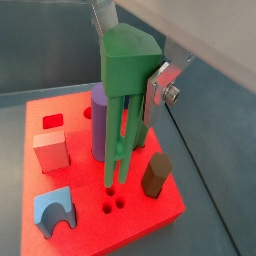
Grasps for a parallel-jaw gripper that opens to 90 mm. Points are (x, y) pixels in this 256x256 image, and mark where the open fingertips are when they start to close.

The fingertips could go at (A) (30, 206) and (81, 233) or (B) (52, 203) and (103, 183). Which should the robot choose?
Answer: A

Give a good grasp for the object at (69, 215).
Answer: [[25, 233], [86, 201]]

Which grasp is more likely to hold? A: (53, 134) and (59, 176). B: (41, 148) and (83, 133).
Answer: A

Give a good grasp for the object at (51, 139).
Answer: [[30, 165], [75, 145]]

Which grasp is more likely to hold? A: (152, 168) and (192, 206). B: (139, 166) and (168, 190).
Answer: B

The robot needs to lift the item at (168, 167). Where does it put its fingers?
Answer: [[140, 164], [169, 191]]

